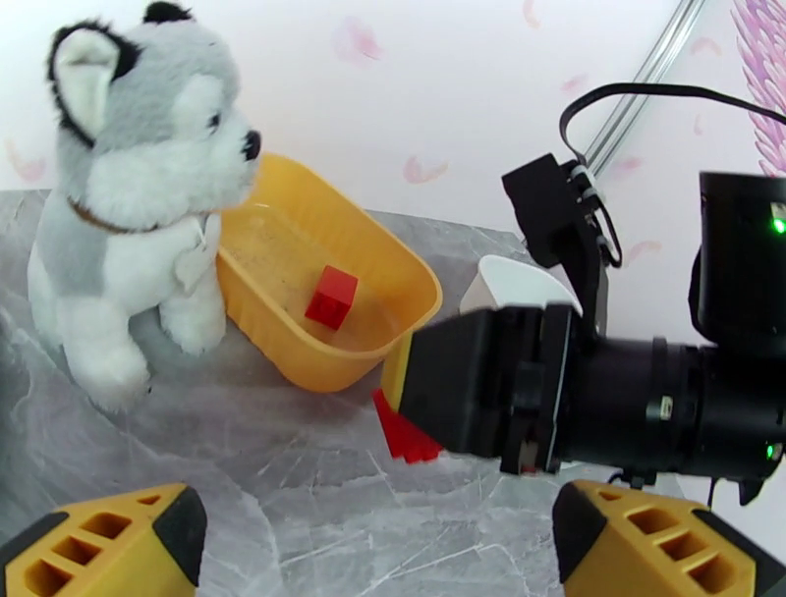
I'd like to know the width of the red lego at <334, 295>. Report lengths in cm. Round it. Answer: 3 cm
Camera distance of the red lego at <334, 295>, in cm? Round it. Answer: 34 cm
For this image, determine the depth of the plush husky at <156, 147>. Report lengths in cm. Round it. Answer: 14 cm
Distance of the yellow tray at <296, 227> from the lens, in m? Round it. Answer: 0.43 m
